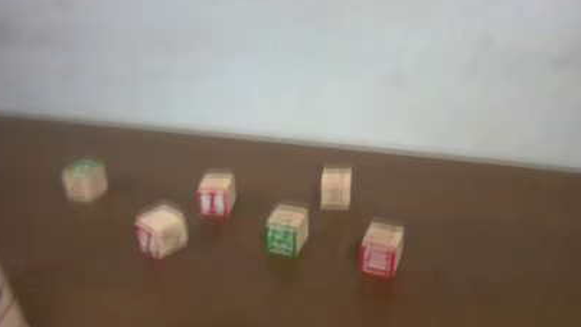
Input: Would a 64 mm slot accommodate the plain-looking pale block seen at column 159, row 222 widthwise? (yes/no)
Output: Yes
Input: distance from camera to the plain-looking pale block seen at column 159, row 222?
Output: 414 mm
